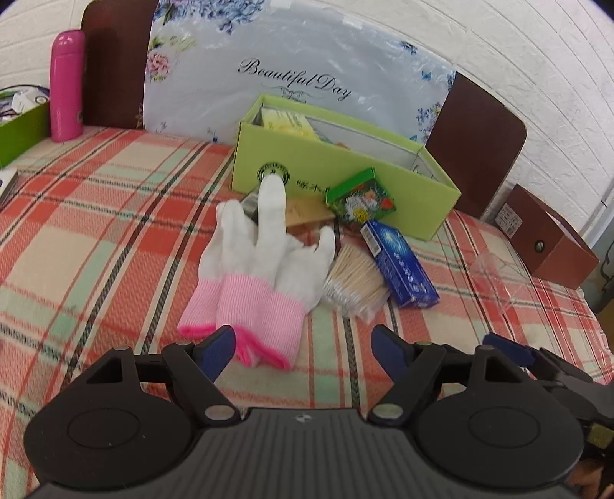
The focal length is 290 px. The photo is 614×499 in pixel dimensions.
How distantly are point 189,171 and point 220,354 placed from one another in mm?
281

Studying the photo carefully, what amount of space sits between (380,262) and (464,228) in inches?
10.33

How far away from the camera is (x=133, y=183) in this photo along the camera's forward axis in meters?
0.28

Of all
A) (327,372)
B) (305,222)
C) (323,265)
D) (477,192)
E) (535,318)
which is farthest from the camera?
(477,192)

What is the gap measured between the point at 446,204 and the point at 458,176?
201 mm

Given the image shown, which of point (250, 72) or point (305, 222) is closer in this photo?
point (305, 222)

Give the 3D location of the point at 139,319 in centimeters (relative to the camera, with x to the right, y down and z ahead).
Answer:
(-12.1, 4.4, 18.5)

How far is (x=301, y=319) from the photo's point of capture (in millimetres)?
218

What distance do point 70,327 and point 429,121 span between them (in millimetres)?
533

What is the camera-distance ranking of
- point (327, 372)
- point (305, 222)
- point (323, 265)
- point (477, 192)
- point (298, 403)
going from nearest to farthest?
1. point (298, 403)
2. point (327, 372)
3. point (323, 265)
4. point (305, 222)
5. point (477, 192)

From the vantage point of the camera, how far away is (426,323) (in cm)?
26.8

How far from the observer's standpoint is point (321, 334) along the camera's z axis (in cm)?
22.3

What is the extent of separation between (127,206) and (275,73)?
0.28 metres

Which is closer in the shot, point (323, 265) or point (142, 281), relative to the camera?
point (142, 281)

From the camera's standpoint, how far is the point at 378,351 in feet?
0.43

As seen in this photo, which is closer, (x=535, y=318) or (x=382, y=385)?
(x=382, y=385)

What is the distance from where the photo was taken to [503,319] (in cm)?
31.2

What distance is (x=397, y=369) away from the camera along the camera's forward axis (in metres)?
0.11

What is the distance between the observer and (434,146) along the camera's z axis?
16.95 inches

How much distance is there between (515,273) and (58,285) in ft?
2.05

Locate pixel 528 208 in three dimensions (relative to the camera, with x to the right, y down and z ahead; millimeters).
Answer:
(460, -106, 439)

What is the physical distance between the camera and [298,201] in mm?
288

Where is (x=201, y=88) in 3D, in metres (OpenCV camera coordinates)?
(-0.155, -0.265, 0.362)
